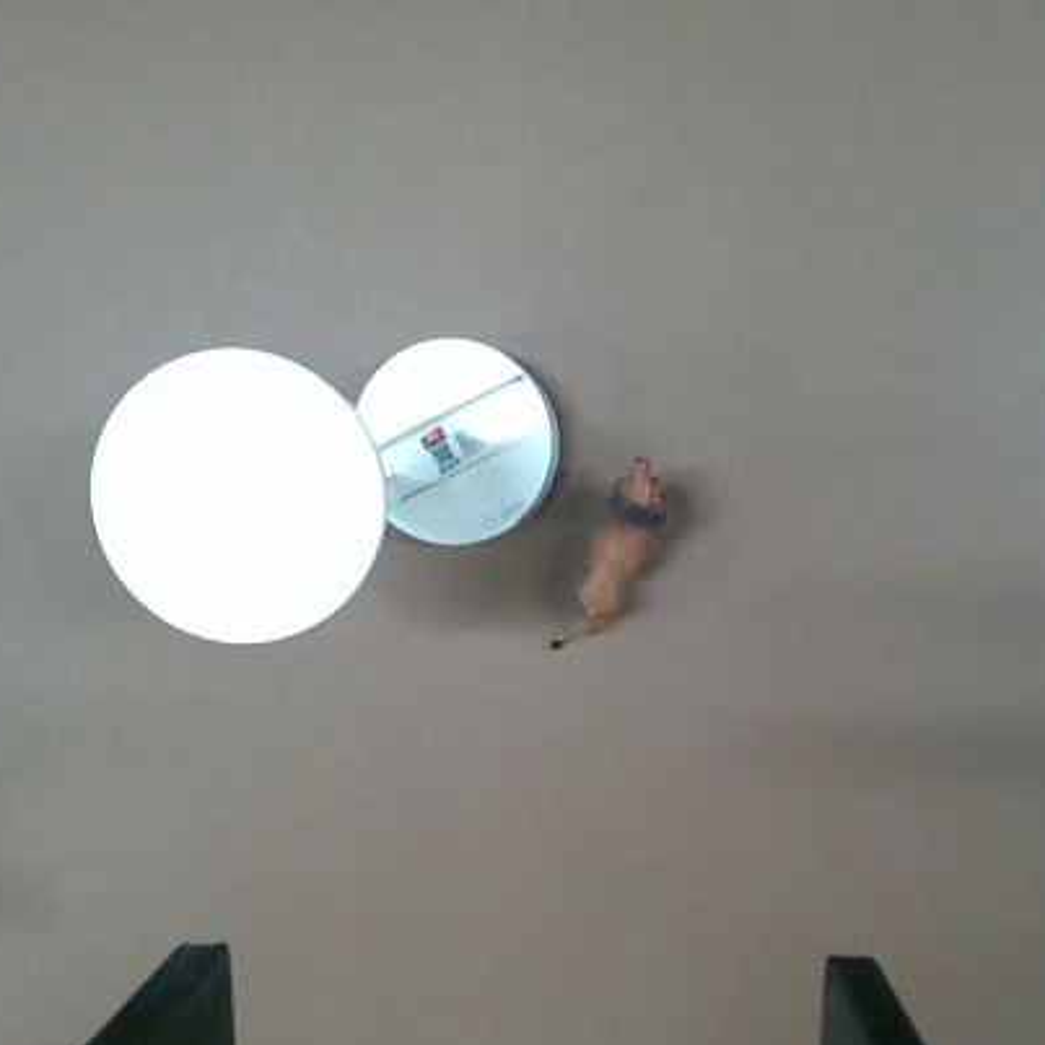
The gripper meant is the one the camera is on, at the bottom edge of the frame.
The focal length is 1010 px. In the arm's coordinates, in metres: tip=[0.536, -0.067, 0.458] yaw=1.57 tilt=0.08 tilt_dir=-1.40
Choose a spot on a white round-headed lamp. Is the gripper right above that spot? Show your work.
White round-headed lamp: at (234, 491)
Where the gripper would land: (636, 657)
Error right in the picture ≈ -0.150 m
Error up in the picture ≈ 0.096 m
Picture right, in the arm's axes = (cos(yaw), sin(yaw)) = (cos(1.57), sin(1.57)) = (0.001, 1.000)
Picture up, in the arm's axes = (-sin(yaw), cos(yaw)) = (-1.000, 0.001)
Move = error right × picture right + error up × picture up = -0.150 × (0.001, 1.000) + 0.096 × (-1.000, 0.001) = (-0.096, -0.150) m
Target = tip + move = (0.536, -0.067) + (-0.096, -0.150) = (0.440, -0.217) m
Distance to move = √((-0.096)² + (-0.150)²) = 0.178 m
Lined up (within 0.02 m)? 0.178 ≥ 0.02, so no
